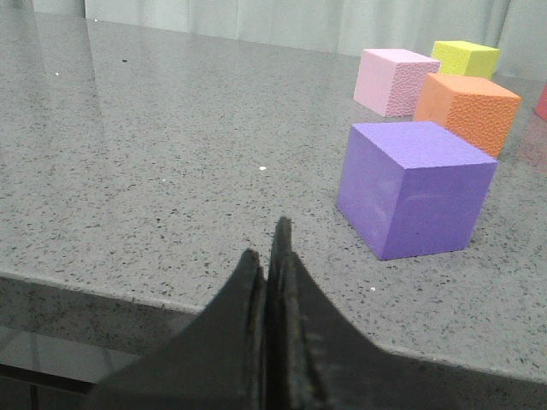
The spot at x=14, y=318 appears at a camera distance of twenty-one centimetres.
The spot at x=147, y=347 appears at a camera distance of twenty-one centimetres.
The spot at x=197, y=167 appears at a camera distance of thirty-one centimetres.
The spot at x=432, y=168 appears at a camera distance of twenty-one centimetres.
